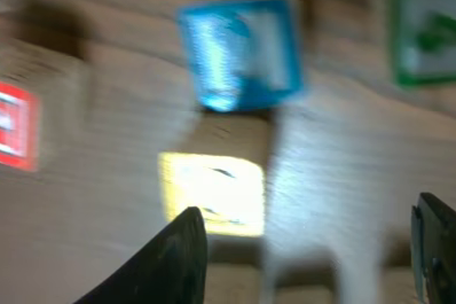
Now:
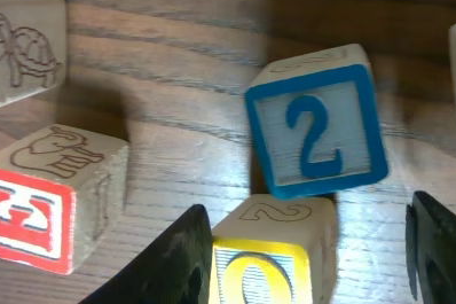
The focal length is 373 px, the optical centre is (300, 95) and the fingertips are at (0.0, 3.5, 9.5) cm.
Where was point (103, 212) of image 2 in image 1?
[64, 123]
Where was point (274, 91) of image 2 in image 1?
[206, 14]
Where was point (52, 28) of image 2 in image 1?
out of view
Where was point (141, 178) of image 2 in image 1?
[99, 96]
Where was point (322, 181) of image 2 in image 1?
[245, 96]
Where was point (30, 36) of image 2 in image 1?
out of view
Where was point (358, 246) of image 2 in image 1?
[284, 164]
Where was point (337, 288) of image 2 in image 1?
[269, 200]
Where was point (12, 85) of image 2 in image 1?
out of view
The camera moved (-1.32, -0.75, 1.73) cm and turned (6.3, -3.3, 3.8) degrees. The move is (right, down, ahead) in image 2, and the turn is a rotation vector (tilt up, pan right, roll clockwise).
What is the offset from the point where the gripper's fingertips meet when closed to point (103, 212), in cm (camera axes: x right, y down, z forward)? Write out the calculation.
Same point in image 1: (64, 123)
Lens distortion: small
Without the rotation = (64, 123) rotated by (-6.3, 3.3, -3.8) degrees = (93, 178)
Shift in y = 178 − 212 = -34 px
Pixels from centre = 178 − 95 = 83 px
Depth = (focal length × move down − pixels from centre × move ahead) ÷ shift = (373 × (-0.75) − 83 × 1.73) ÷ (-34) = (-279.75 − 143.59) ÷ (-34) = -423.34 ÷ (-34) = 12.5 cm
Right of the camera = (x − centre x) × depth ÷ focal length = (103 − 300) × 12.5 ÷ 373 = -6.6 cm
Down from the camera = (y − centre y) × depth ÷ focal length = (212 − 95) × 12.5 ÷ 373 = 3.9 cm
From the fingertips = (right, down, depth) − fingertips = (-6.6, 3.9, 12.5) − (0.0, 3.5, 9.5) = (-6.6, 0.4, 3.0) cm
Is that point where the fingertips would close? no
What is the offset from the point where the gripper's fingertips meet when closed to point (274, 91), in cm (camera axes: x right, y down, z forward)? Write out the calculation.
Same point in image 1: (206, 14)
Lens distortion: small
Without the rotation = (206, 14) rotated by (-6.3, 3.3, -3.8) degrees = (226, 62)
Shift in x = 226 − 274 = -48 px
Pixels from centre = 226 − 300 = -74 px
Depth = (focal length × move right − pixels from centre × move ahead) ÷ shift = (373 × (-1.32) − (-74) × 1.73) ÷ (-48) = (-492.36 − (-128.02)) ÷ (-48) = -364.34 ÷ (-48) = 7.6 cm
Right of the camera = (x − centre x) × depth ÷ focal length = (274 − 300) × 7.6 ÷ 373 = -0.5 cm
Down from the camera = (y − centre y) × depth ÷ focal length = (91 − 95) × 7.6 ÷ 373 = -0.1 cm
From the fingertips = (right, down, depth) − fingertips = (-0.5, -0.1, 7.6) − (0.0, 3.5, 9.5) = (-0.5, -3.6, -1.9) cm
Is that point where the fingertips would close? no
